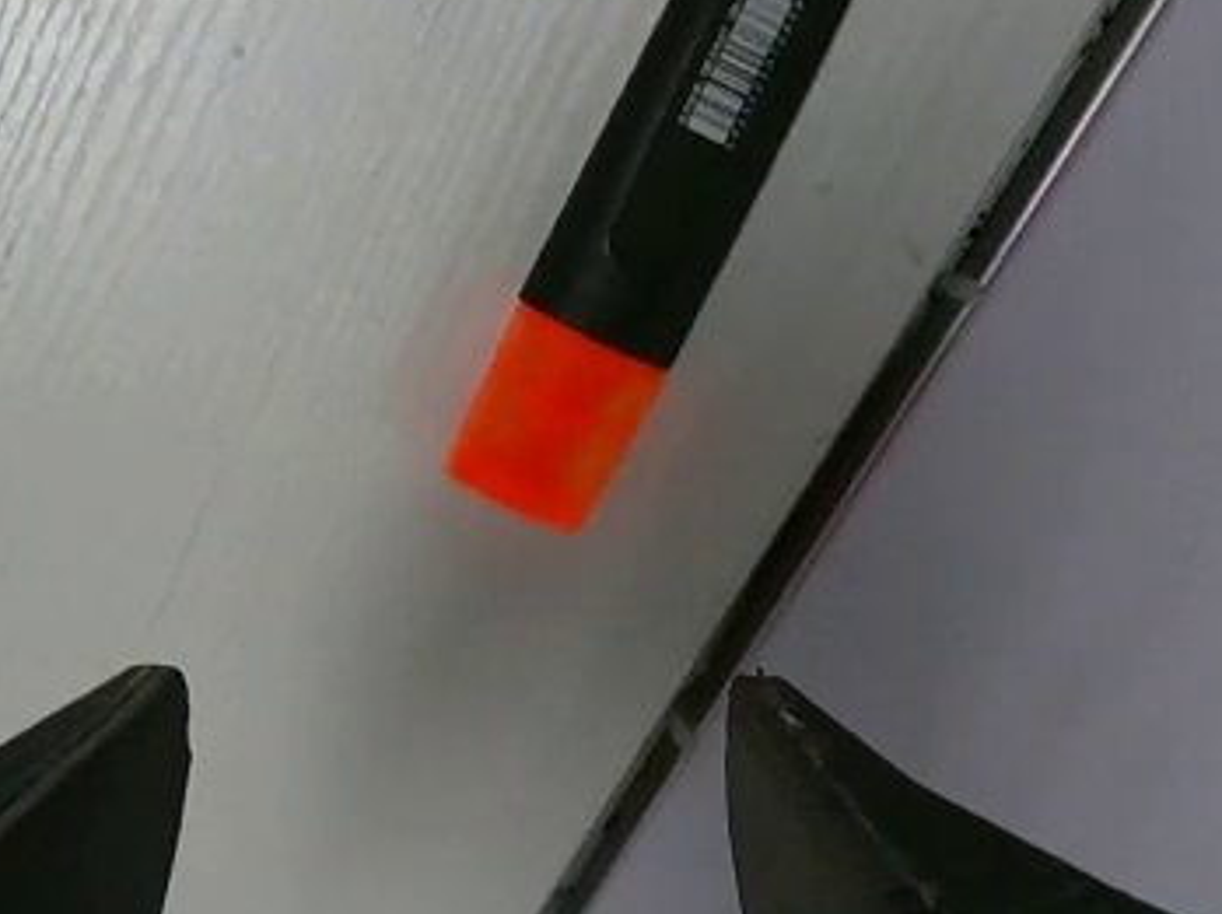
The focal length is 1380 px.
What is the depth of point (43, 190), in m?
0.22
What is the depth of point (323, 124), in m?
0.22
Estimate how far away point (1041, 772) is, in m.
0.27
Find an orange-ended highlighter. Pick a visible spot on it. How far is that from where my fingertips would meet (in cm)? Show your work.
Where the fingertips would meet: pixel (449, 704), depth ~ 14.9 cm
Orange-ended highlighter: pixel (660, 201), depth ~ 21.2 cm
Forward = object depth - fingertip depth = 21.2 - 14.9 = 6.3 cm
Right of the fingertips ~ 3.0 cm
Down from the fingertips ~ -7.0 cm
Straight-line distance = sqrt(forward**2 + right**2 + down**2) = sqrt(6.3**2 + 3.0**2 + (-7.0)**2) = 9.9 cm
